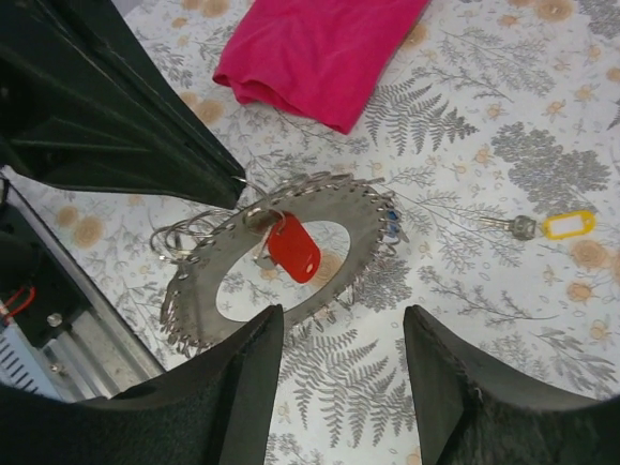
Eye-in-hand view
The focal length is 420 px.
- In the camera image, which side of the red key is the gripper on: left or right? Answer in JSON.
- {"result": "right"}
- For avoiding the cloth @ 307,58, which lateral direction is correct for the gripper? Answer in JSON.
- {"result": "right"}
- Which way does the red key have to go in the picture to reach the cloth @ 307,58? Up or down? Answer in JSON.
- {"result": "up"}
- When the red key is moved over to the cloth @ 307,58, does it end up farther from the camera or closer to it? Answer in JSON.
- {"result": "farther"}
